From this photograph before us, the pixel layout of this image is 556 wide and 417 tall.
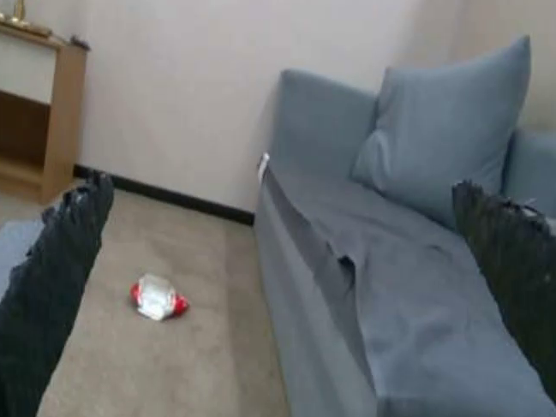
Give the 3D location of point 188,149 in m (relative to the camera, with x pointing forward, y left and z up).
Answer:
(1.886, 0.410, 0.203)

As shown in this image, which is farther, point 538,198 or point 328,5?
point 328,5

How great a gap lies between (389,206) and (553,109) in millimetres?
561

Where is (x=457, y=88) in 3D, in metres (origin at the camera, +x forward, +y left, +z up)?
(1.420, -0.594, 0.301)

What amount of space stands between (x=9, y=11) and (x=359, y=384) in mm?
1867

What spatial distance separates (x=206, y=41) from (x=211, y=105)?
0.213 meters

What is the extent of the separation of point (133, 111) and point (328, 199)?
1046 mm

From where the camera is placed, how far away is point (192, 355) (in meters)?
0.998

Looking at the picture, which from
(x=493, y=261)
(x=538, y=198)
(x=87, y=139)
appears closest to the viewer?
(x=493, y=261)

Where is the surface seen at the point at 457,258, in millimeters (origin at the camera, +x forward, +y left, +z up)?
(969, -403, -83)

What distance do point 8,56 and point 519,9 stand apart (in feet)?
5.960

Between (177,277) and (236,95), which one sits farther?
(236,95)

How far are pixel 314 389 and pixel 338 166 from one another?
1.184 meters

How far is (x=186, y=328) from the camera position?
3.571ft

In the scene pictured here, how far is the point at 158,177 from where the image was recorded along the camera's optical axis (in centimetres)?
188.3

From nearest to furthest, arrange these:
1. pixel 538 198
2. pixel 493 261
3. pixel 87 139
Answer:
pixel 493 261 → pixel 538 198 → pixel 87 139

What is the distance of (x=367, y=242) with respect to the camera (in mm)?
845

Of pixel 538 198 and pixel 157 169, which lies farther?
pixel 157 169

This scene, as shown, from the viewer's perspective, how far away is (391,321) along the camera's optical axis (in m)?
0.577

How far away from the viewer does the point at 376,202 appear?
1356 millimetres

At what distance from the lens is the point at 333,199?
48.36 inches

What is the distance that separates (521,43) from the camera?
128.1cm

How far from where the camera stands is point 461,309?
2.260 feet
